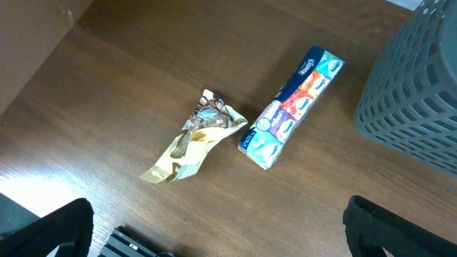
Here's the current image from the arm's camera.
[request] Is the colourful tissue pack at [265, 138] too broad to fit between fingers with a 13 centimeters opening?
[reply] no
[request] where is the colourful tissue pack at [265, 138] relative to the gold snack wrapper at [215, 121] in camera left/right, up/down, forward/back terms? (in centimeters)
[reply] right: 9.3, down: 3.0 and back: 1.6
